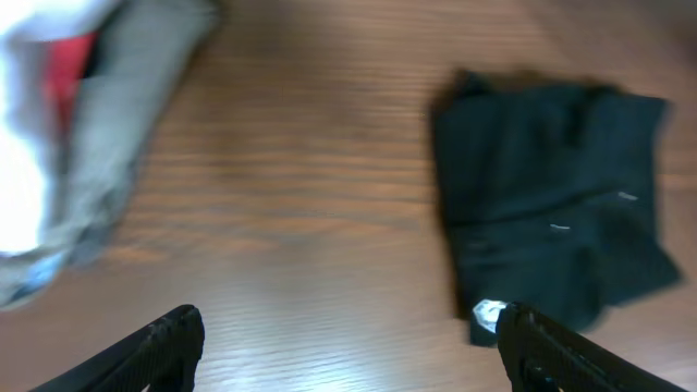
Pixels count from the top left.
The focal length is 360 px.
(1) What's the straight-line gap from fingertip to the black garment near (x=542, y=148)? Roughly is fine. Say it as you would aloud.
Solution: two hundred thirty-seven millimetres
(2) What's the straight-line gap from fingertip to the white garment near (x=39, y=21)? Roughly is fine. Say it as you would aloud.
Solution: one hundred seventy millimetres
